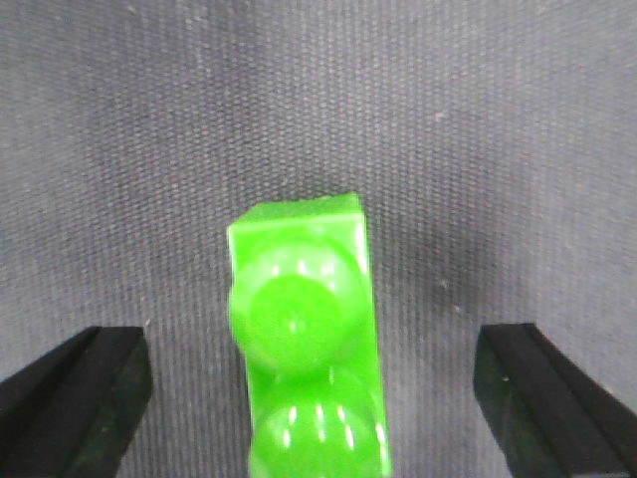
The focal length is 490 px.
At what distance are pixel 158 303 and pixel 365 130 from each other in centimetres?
7.1

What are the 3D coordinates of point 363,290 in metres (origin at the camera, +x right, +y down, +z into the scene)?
(0.010, 0.013, 0.089)

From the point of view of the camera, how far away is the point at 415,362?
0.131 metres

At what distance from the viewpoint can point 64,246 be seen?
133 mm

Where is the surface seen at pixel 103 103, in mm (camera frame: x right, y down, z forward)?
(-52, -29, 125)

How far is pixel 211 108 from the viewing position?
0.406 feet

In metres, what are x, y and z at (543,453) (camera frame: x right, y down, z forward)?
(0.035, 0.035, 0.073)

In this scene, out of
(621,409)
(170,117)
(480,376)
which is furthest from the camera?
(170,117)

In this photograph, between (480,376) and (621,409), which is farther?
(480,376)

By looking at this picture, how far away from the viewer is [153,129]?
0.410 ft

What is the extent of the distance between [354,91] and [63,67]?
0.073 metres

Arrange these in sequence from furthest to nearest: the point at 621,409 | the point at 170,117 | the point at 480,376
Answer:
the point at 170,117, the point at 480,376, the point at 621,409

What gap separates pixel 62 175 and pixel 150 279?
0.035 m

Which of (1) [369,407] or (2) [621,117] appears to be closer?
(1) [369,407]

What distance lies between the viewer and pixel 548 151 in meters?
0.120

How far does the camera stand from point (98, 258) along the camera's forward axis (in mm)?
132

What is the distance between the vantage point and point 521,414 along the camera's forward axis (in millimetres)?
83

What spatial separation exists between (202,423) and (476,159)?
0.333ft

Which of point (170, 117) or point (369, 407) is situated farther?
point (170, 117)

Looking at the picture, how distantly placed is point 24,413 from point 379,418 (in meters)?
0.063

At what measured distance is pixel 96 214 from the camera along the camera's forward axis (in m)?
0.130

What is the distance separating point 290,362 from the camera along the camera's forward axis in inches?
3.41

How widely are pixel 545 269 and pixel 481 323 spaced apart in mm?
21
